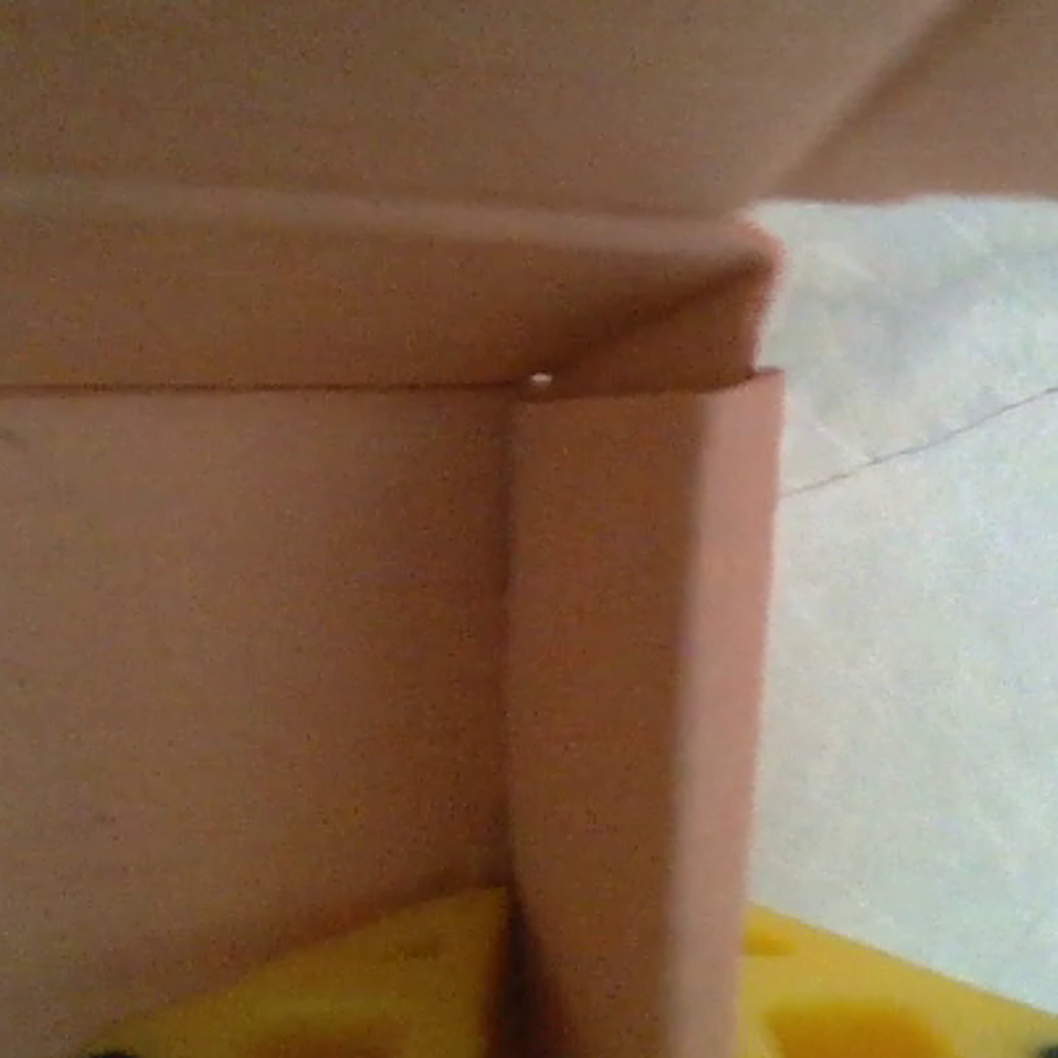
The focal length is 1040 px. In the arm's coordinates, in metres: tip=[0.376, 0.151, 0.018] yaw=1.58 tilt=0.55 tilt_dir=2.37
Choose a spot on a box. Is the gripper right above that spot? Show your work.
Box: at (255, 418)
Spot straight below the gripper: (563, 928)
Error right in the picture ≈ -0.027 m
Error up in the picture ≈ 0.046 m
Picture right, in the arm's axes = (cos(yaw), sin(yaw)) = (cos(1.58), sin(1.58)) = (-0.009, 1.000)
Picture up, in the arm's axes = (-sin(yaw), cos(yaw)) = (-1.000, -0.009)
Move = error right * picture right + error up * picture up = -0.027 * (-0.009, 1.000) + 0.046 * (-1.000, -0.009) = (-0.046, -0.027) m
New position = tip + move = (0.376, 0.151) + (-0.046, -0.027) = (0.330, 0.124) m
Length of the move = sqrt((-0.046)^2 + (-0.027)^2) = 0.053 m
Lined up (within 0.02 m)? 0.053 >= 0.02, so no
